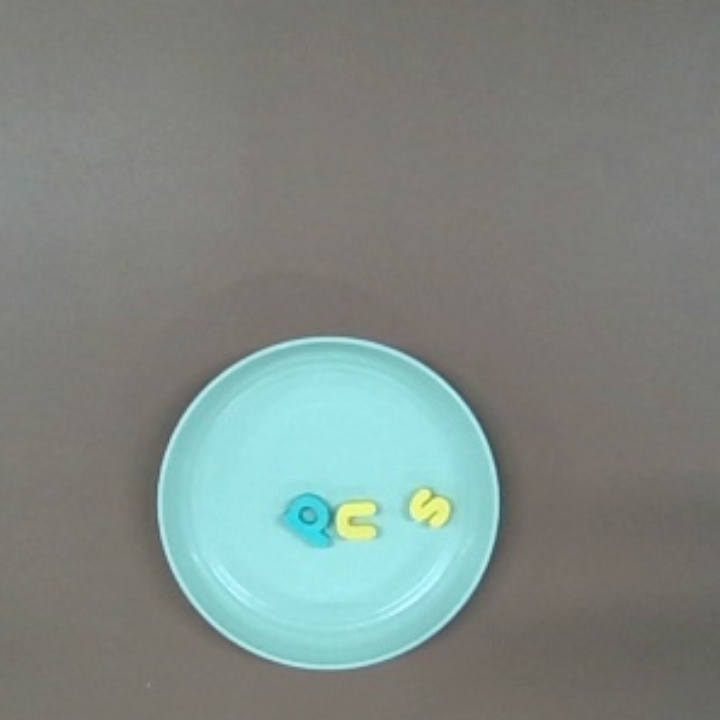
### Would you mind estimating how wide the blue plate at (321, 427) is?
198 mm

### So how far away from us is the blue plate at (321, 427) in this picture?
556 mm

